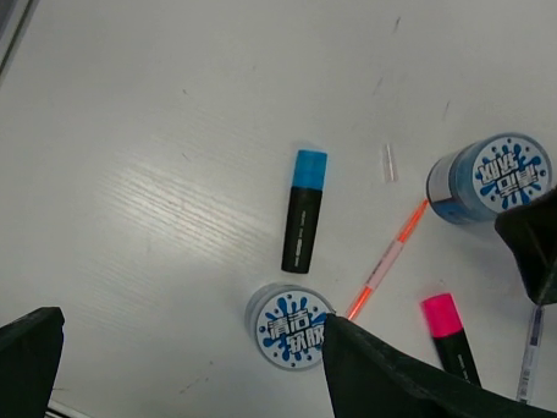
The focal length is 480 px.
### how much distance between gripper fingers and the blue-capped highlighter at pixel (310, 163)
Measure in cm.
29.4 cm

